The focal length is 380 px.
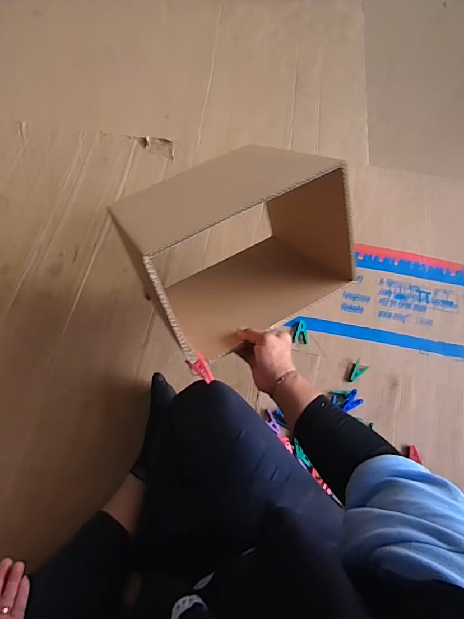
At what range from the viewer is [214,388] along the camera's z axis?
1.908 ft

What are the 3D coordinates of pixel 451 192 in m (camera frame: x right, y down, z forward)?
(0.565, -0.302, 0.986)

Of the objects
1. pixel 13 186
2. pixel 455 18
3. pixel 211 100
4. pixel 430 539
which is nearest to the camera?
pixel 430 539

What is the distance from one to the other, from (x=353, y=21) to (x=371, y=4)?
0.343 feet

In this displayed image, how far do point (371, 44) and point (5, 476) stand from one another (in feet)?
4.937

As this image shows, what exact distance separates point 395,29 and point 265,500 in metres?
1.427

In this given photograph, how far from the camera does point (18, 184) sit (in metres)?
1.001

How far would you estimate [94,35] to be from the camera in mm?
1199

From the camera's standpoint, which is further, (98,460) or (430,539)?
(98,460)

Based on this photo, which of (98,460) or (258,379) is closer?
(258,379)

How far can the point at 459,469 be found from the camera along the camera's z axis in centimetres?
70.9

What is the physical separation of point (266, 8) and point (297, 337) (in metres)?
1.139

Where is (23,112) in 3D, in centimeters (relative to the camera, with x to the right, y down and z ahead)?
(-58.5, -55.1, 107.5)

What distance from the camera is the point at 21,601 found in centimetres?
49.5

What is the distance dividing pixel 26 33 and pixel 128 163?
633 mm

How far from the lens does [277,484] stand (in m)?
0.546

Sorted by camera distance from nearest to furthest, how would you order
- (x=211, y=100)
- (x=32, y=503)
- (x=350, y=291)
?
1. (x=32, y=503)
2. (x=350, y=291)
3. (x=211, y=100)

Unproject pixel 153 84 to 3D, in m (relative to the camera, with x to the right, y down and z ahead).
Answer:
(-0.233, -0.671, 1.142)

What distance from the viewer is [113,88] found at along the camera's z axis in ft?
3.705

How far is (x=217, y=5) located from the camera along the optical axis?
1.270m

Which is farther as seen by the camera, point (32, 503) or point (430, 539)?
point (32, 503)

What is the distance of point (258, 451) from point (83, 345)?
45.2 centimetres

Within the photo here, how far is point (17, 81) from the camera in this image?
44.60 inches
